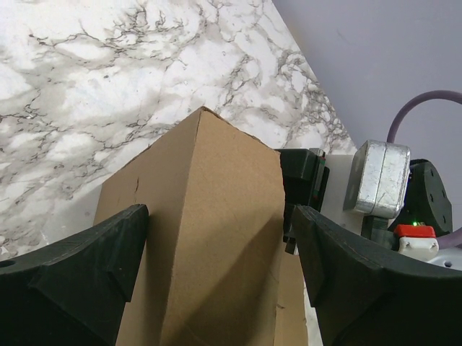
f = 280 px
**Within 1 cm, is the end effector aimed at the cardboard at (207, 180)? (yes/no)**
No.

